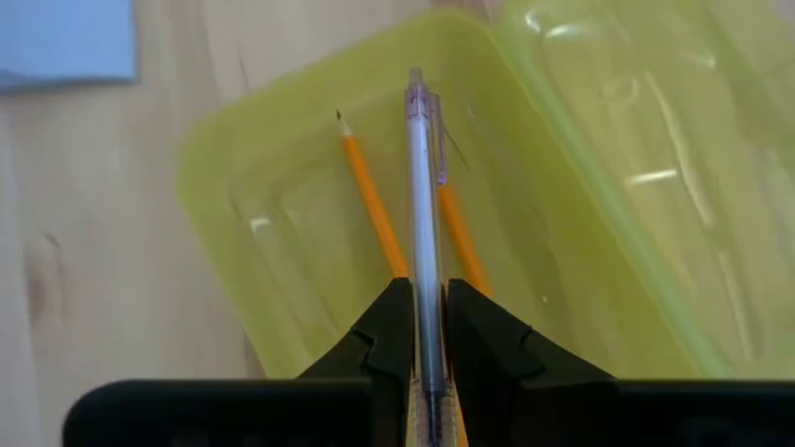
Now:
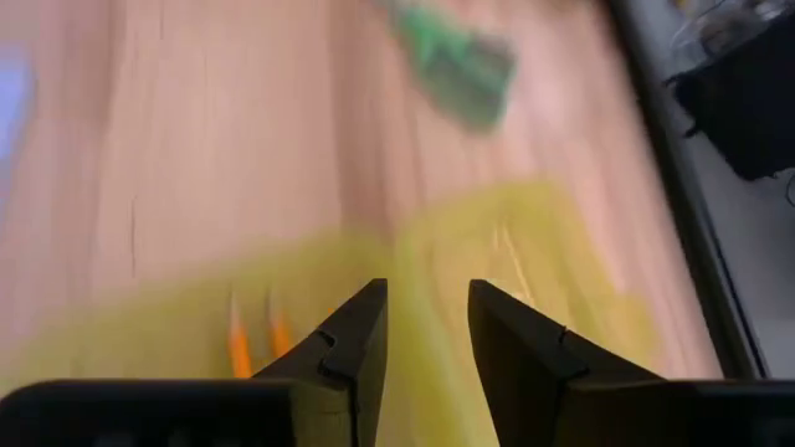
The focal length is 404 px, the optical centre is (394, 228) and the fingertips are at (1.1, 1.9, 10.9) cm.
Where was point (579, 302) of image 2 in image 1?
[747, 78]
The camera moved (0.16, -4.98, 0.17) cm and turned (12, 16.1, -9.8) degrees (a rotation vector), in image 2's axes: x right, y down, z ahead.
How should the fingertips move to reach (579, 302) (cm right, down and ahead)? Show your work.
Same point in image 1: (747, 78)
Lens distortion: small
Corrected for the turn = (747, 78) rotated by (-12, -16.1, 9.8) degrees = (584, 226)
Disparity in y = 226 − 302 = -76 px
Pixels from centre = 226 − 228 = -2 px
Depth = (focal length × move down − pixels from centre × move ahead) ÷ disparity = (404 × (-4.98) − (-2) × 0.17) ÷ (-76) = (-2011.92 − (-0.34)) ÷ (-76) = -2011.58 ÷ (-76) = 26.5 cm
Right of the camera = (x − centre x) × depth ÷ focal length = (579 − 394) × 26.5 ÷ 404 = 12.1 cm
Down from the camera = (y − centre y) × depth ÷ focal length = (302 − 228) × 26.5 ÷ 404 = 4.9 cm
From the fingertips = (right, down, depth) − fingertips = (12.1, 4.9, 26.5) − (1.1, 1.9, 10.9) = (11.0, 3.0, 15.6) cm
Between the fingers? no
